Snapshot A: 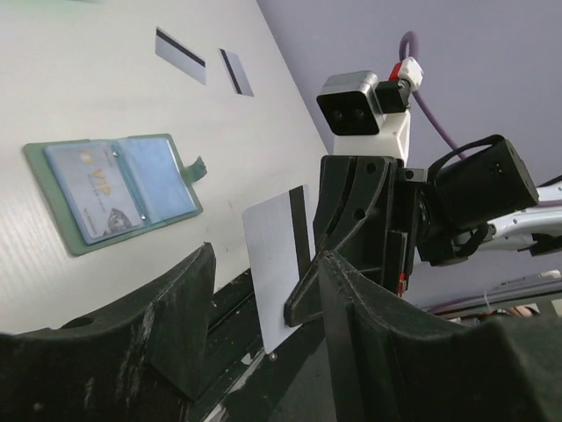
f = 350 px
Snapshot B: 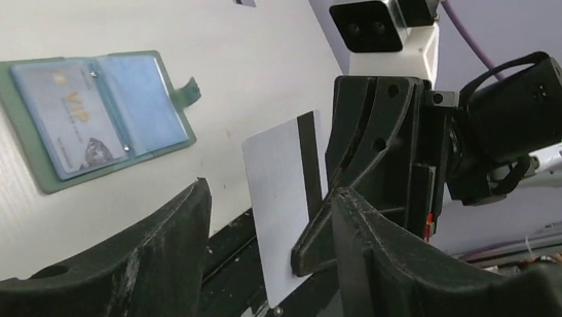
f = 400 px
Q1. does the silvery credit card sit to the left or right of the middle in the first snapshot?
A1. left

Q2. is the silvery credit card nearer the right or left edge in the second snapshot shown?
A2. left

